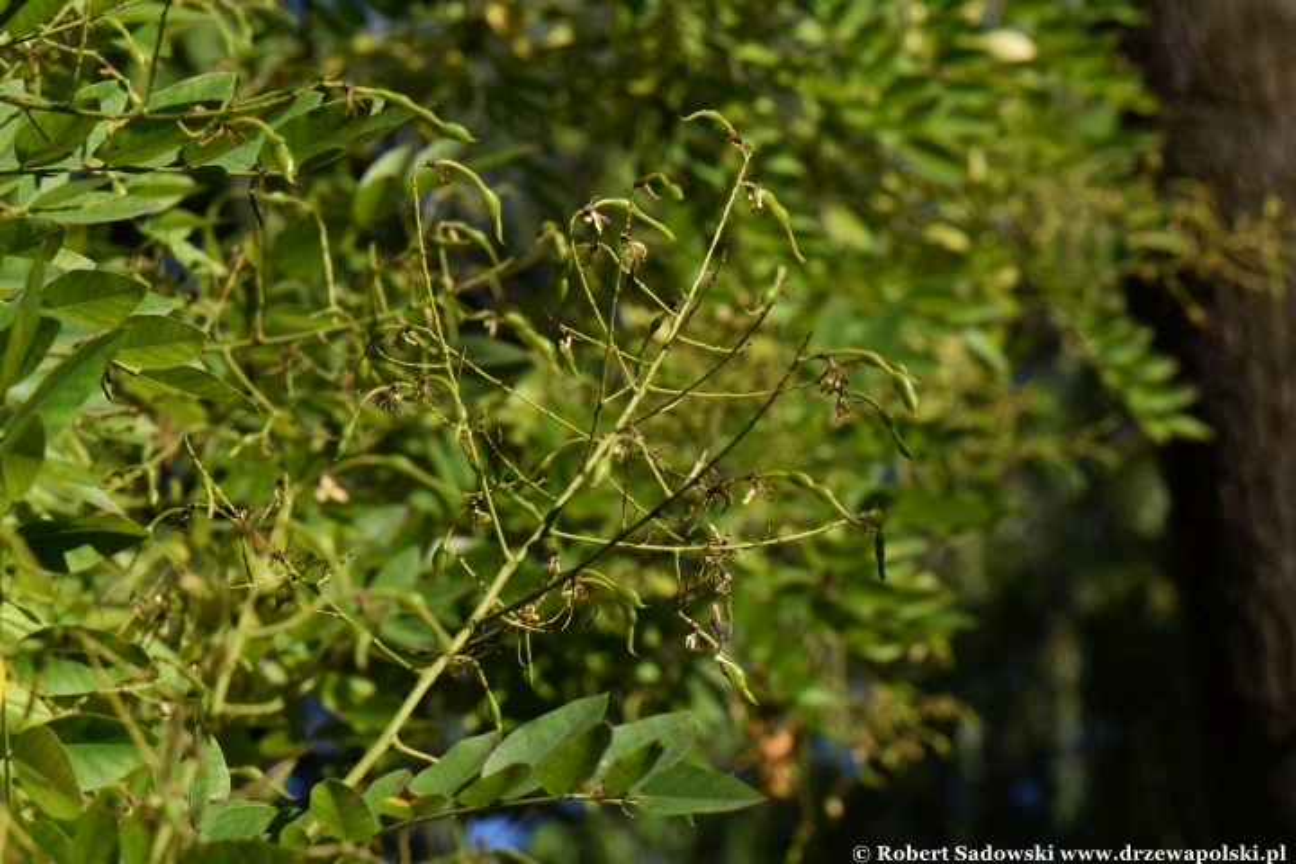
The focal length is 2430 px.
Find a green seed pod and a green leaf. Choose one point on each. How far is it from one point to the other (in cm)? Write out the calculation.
Green seed pod: pixel (481, 191), depth ≈ 62.3 cm
Green leaf: pixel (128, 200), depth ≈ 70.5 cm
Offset in the image plane ≈ 10.8 cm
Depth offset = 70.5 - 62.3 = 8.2 cm
Total distance = √(offset in the image plane² + depth offset²) = √(10.8² + 8.2²) = 13.6 cm
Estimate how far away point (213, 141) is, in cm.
62.6
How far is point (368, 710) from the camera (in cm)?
80.5
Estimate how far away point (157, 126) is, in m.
0.633
